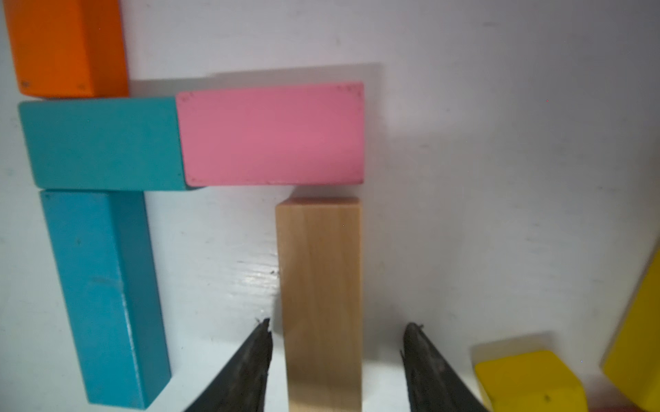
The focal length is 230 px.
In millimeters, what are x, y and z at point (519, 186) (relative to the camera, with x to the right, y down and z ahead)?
(68, -6, 82)

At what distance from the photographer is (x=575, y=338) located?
0.091 m

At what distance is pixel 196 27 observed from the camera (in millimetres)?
81

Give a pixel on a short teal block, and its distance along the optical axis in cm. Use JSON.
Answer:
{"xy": [104, 142], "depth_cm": 7.8}

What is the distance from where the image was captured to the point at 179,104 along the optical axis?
7.4 cm

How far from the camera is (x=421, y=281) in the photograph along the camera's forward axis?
93 mm

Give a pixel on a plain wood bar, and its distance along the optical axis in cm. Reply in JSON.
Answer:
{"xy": [320, 285], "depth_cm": 8.2}

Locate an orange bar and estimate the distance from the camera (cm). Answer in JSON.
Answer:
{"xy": [67, 46], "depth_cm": 7.4}

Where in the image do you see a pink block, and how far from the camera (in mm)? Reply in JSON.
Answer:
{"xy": [271, 134], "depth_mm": 73}

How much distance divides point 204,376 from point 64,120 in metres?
0.113

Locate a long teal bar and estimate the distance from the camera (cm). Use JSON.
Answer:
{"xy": [104, 292], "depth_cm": 9.2}

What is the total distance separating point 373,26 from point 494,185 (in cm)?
6.6

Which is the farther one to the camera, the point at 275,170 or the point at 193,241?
the point at 193,241

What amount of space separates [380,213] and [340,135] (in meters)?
0.034

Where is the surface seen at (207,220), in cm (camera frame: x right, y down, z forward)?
(-5.1, 0.6, 9.6)

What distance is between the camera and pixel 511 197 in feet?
0.274

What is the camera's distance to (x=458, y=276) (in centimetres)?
9.1

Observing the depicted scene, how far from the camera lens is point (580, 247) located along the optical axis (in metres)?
0.085

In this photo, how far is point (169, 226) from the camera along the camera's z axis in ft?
0.322

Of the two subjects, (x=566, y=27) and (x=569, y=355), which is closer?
(x=566, y=27)
